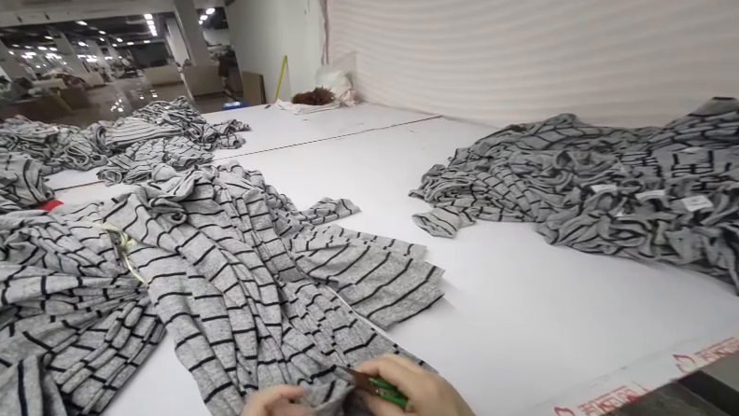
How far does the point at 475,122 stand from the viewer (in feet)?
4.802

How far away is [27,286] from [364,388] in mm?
425

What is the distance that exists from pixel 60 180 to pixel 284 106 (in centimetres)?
137.1

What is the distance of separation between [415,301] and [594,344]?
23.1 cm

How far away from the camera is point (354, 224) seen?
0.683m

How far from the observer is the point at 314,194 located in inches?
32.53

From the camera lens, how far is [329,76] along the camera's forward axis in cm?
193.3

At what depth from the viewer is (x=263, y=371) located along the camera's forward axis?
290 mm

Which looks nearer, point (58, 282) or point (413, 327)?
point (58, 282)

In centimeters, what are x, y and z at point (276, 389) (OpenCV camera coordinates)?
(-7.6, 20.2, 21.8)

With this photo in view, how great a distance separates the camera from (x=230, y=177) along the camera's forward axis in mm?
506

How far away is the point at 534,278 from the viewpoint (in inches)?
22.83

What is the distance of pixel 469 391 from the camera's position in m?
0.376

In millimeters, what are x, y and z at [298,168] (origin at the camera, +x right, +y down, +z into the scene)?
(-255, -186, 1011)

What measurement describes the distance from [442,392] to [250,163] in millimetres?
1027

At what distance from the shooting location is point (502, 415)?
0.360m

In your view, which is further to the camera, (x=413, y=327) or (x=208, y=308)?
(x=413, y=327)

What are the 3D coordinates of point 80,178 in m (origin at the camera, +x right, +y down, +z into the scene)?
(-1.163, -0.173, 0.925)

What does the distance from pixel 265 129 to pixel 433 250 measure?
48.78 inches

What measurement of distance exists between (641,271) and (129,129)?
1.645m
